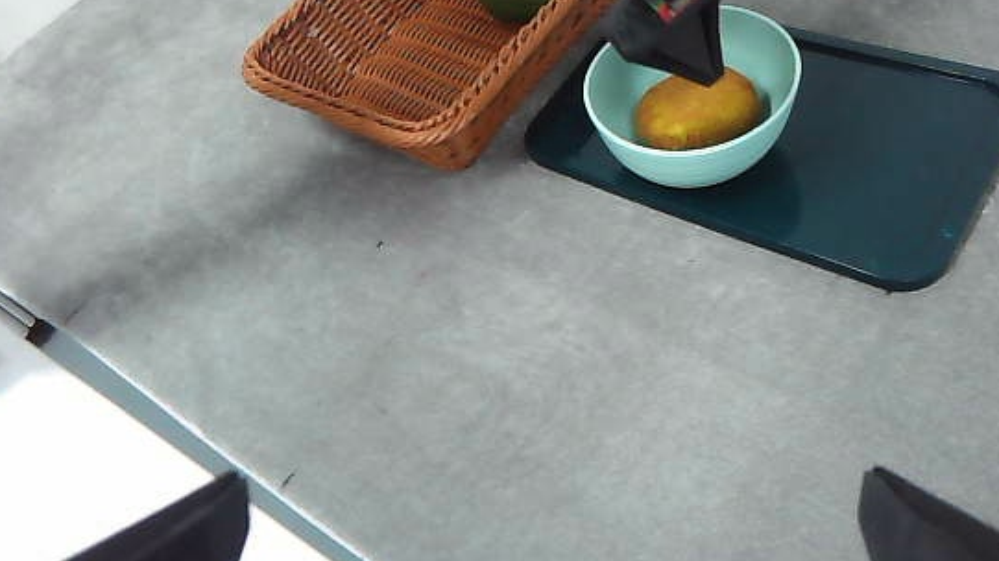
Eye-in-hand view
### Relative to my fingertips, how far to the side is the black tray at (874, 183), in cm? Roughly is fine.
right by 18

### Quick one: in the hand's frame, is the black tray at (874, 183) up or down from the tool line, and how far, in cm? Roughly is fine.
down by 4

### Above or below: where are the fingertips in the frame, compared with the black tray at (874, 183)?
below

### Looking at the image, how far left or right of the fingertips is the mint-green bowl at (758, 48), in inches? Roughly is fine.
right by 5

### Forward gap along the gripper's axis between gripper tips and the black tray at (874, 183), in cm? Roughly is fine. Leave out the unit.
35

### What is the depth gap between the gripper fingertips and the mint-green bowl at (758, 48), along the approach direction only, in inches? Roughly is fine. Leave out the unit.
16

